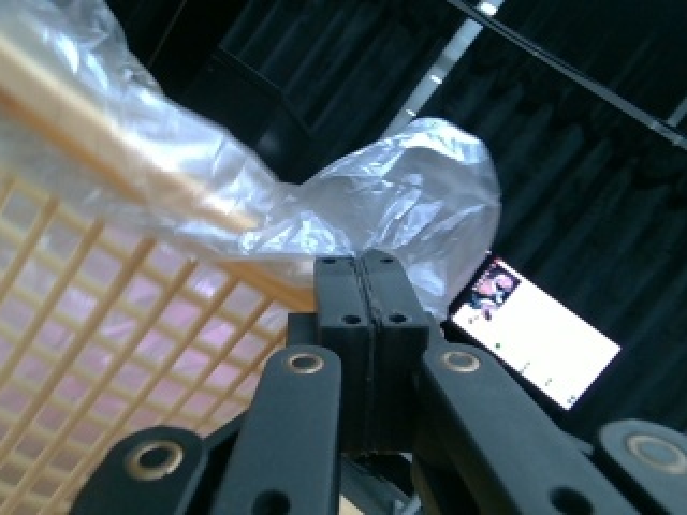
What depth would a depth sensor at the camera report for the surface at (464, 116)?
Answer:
2.26 m or so.
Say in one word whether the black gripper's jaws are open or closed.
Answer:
Closed
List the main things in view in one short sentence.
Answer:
A black gripper, clear plastic, a yellowish lattice basket, a lit screen and dark curtains are in view.
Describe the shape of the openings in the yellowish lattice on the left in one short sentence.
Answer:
The openings are roughly four-sided, like a grid.
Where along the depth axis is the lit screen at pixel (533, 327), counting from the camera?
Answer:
Approximately 2.07 m.
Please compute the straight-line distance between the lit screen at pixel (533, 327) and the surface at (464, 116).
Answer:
Roughly 1.02 m.
